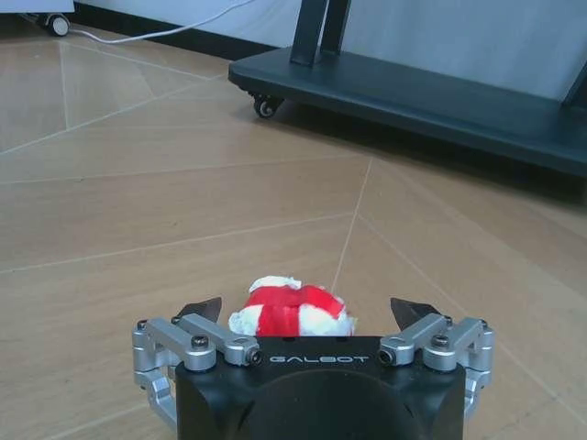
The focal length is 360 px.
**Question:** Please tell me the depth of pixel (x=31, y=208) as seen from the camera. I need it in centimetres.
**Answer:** approximately 33.7 cm

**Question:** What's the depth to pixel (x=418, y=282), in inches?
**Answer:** approximately 13.2 in

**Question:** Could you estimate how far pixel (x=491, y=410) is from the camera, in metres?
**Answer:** approximately 0.238 m

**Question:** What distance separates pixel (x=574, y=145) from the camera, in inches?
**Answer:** approximately 19.9 in

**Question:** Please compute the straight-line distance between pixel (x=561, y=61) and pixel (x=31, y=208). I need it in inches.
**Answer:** approximately 40.5 in

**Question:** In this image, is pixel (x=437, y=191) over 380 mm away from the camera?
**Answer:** yes

